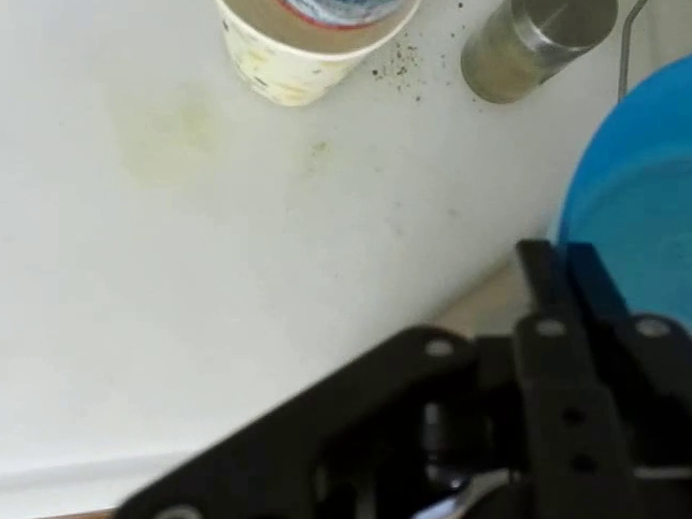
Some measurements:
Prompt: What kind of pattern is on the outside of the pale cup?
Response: Small scattered flecks

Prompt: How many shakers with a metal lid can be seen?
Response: Just one

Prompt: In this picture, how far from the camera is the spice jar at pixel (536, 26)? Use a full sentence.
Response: The spice jar at pixel (536, 26) appears at a camera distance of 32.3 centimeters.

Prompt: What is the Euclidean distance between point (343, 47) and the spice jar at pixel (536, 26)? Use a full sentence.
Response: A straight line from point (343, 47) to the spice jar at pixel (536, 26) would be 9.4 centimeters long.

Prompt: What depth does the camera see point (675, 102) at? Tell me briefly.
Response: Point (675, 102) is at a depth of 19.1 centimeters.

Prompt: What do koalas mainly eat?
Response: Eucalyptus leaves

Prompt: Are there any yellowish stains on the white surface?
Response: Yes, there are faint yellowish stains on the white surface.

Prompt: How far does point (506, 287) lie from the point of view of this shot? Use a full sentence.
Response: From where the picture was taken, point (506, 287) is about 38.3 centimeters away.

